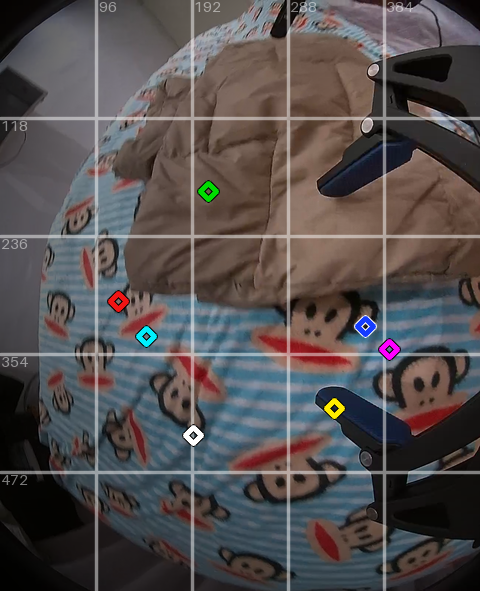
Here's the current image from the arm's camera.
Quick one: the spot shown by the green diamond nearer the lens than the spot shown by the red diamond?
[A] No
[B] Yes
[B]
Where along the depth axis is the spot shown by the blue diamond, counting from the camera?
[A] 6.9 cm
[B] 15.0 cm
[B]
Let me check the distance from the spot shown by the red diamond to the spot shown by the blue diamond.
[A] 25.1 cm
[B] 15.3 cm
[A]
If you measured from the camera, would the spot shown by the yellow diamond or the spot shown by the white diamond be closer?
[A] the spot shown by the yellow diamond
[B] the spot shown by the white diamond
[A]
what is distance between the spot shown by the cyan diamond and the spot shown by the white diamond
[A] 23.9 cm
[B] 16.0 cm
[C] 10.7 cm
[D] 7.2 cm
[C]
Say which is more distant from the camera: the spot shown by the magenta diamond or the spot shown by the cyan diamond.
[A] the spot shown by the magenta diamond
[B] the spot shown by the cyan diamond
[B]
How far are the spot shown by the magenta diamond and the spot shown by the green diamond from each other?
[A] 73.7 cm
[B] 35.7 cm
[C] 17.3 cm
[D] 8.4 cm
[C]
